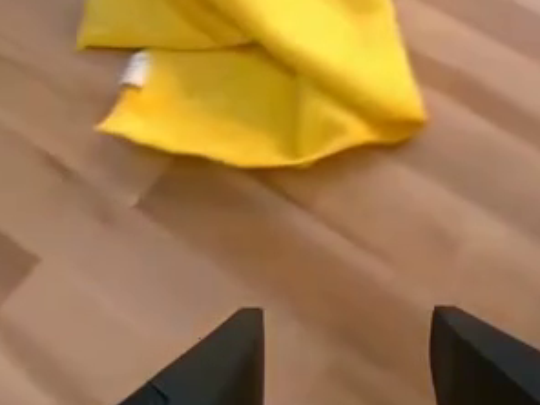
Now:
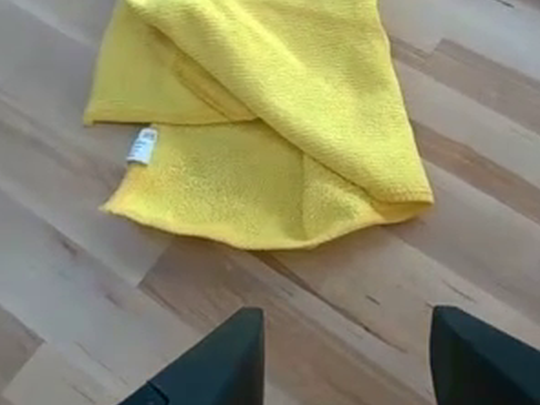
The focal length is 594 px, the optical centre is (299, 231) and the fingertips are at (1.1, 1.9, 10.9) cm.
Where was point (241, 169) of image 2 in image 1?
[235, 91]
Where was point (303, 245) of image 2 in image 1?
[297, 163]
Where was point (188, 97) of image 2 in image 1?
[182, 23]
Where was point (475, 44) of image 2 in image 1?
out of view
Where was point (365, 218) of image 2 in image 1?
[359, 137]
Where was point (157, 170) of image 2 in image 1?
[152, 93]
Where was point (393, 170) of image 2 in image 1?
[386, 91]
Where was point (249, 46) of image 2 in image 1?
out of view
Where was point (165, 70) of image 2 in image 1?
out of view
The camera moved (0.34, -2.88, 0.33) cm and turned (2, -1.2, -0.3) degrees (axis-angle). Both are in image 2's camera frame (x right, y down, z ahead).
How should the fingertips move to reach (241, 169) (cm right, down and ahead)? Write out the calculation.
In image 1: (235, 91)
Lens distortion: small
Without the rotation = (235, 91) rotated by (-2, 1.2, 0.3) degrees = (249, 113)
Disparity in y = 113 - 169 = -56 px
Pixels from centre = 113 - 231 = -118 px
Depth = (focal length · move down - pixels from centre · move ahead) / disparity = (594 · (-2.88) - (-118) · 0.33) / (-56) = (-1710.72 - (-38.94)) / (-56) = -1671.78 / (-56) = 29.9 cm
Right of the camera = (x - centre x) · depth / focal length = (241 - 299) · 29.9 / 594 = -2.9 cm
Down from the camera = (y - centre y) · depth / focal length = (169 - 231) · 29.9 / 594 = -3.1 cm
Offset = (right, down, depth) - fingertips = (-2.9, -3.1, 29.9) - (1.1, 1.9, 10.9) = (-4.0, -5.0, 19.0) cm
Between the fingers? no
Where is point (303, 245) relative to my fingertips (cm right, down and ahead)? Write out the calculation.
In image 1: (297, 163)
Lens distortion: small
Without the rotation = (297, 163) rotated by (-2, 1.2, 0.3) degrees = (310, 184)
Disparity in y = 184 - 245 = -61 px
Pixels from centre = 184 - 231 = -47 px
Depth = (focal length · move down - pixels from centre · move ahead) / disparity = (594 · (-2.88) - (-47) · 0.33) / (-61) = (-1710.72 - (-15.51)) / (-61) = -1695.21 / (-61) = 27.8 cm
Right of the camera = (x - centre x) · depth / focal length = (303 - 299) · 27.8 / 594 = 0.2 cm
Down from the camera = (y - centre y) · depth / focal length = (245 - 231) · 27.8 / 594 = 0.7 cm
Offset = (right, down, depth) - fingertips = (0.2, 0.7, 27.8) - (1.1, 1.9, 10.9) = (-0.9, -1.2, 16.9) cm
Between the fingers? no
